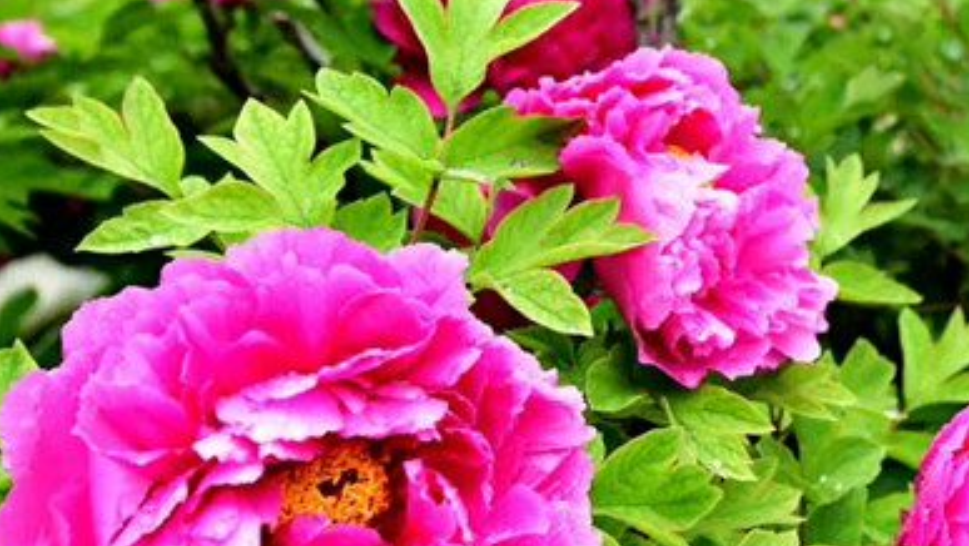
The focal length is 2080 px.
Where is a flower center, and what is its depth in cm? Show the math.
Location: (341, 484)
Edges: (281, 492), (396, 479)
Span in the image = sqrt((396 - 281)**2 + (492 - 479)**2) = 116 px
Physical span ~ 3.4 cm
Distance = focal length * physical span / span in the image = 2080 * 3.4 / 116 = 61.0 cm
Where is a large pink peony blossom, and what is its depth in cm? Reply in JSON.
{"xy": [294, 534], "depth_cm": 58.8}
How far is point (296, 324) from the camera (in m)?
0.604
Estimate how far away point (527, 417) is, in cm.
61.9
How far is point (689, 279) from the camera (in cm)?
69.3
